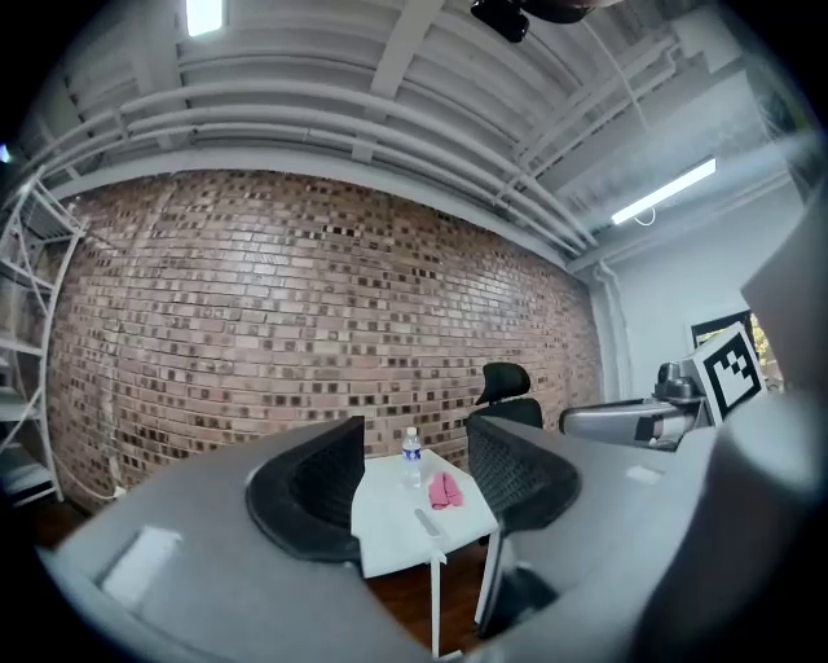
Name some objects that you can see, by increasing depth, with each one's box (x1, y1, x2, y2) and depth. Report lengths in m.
- pink cloth: [428, 473, 463, 510]; 0.478 m
- clear plastic bottle: [402, 427, 422, 488]; 0.586 m
- black office chair: [475, 363, 543, 429]; 0.785 m

